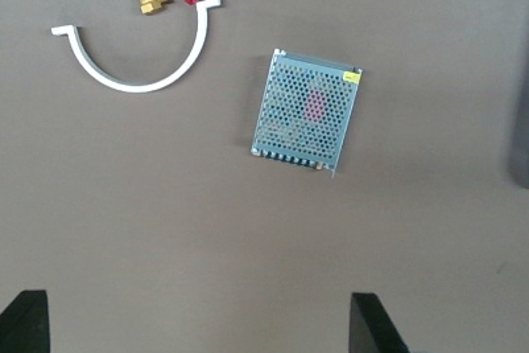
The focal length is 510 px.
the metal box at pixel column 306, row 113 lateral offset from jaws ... Right: 9.7 centimeters
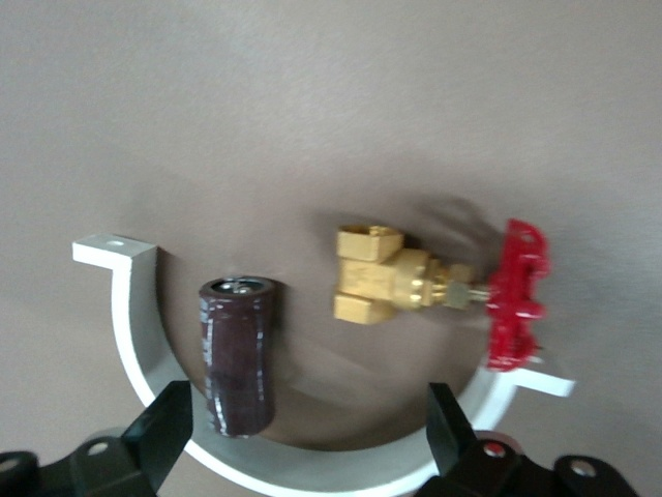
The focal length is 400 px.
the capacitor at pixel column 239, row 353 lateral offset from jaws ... Left: 2.7 centimeters
